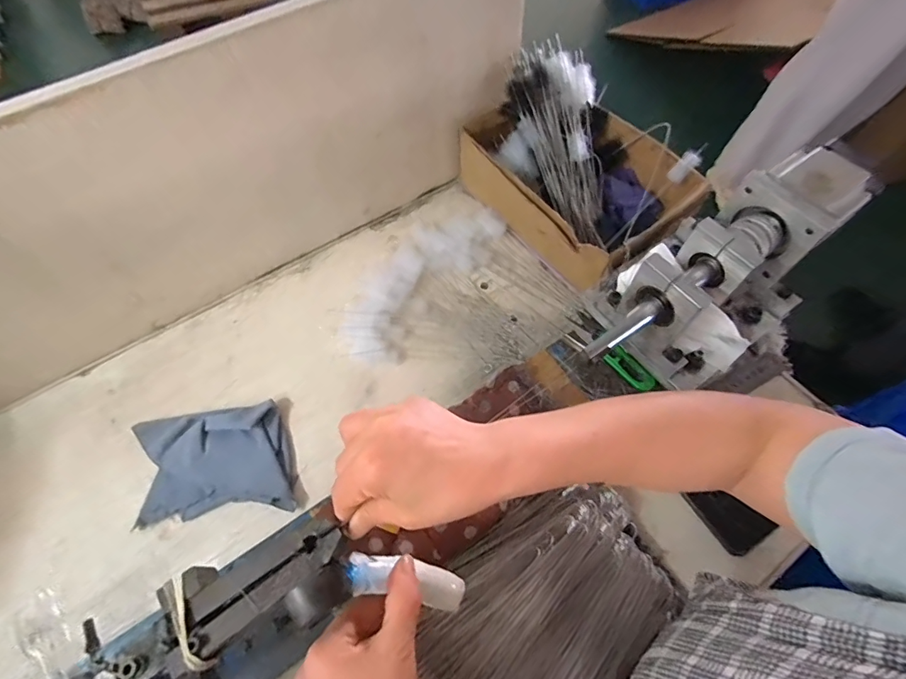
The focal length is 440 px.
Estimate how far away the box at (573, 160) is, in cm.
57.0
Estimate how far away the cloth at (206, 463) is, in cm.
46.0
